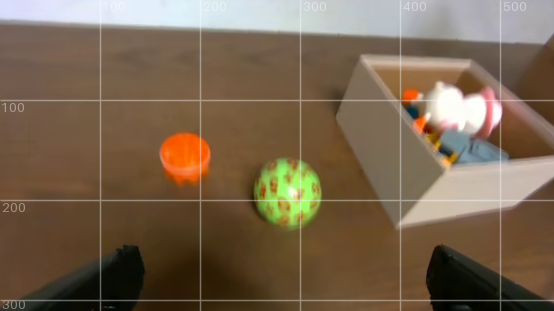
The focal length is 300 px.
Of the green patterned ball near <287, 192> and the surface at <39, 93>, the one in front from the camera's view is the green patterned ball near <287, 192>.
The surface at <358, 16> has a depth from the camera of 608 mm.
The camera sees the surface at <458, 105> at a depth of 360 mm.
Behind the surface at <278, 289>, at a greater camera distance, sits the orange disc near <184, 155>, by 53 mm.
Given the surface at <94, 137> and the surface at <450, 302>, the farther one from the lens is the surface at <94, 137>.
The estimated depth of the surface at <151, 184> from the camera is 315 mm.
